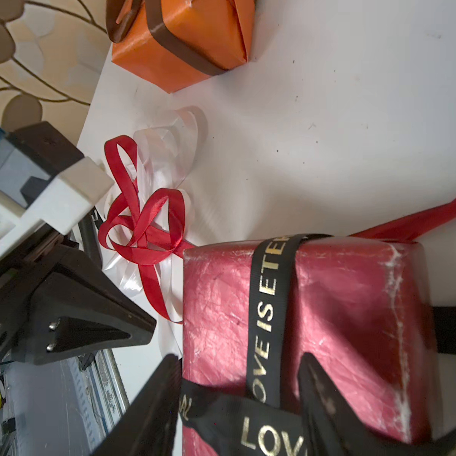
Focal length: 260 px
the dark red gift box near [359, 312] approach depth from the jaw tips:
19 millimeters
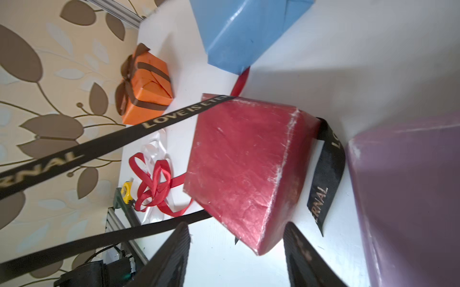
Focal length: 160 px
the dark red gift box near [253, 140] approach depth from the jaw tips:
80 millimeters
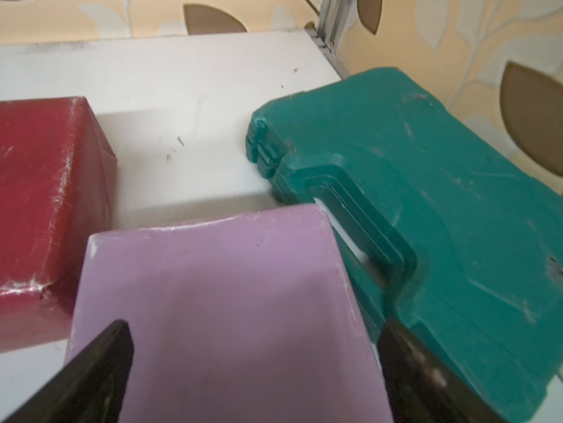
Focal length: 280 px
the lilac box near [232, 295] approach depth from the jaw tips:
37 millimeters
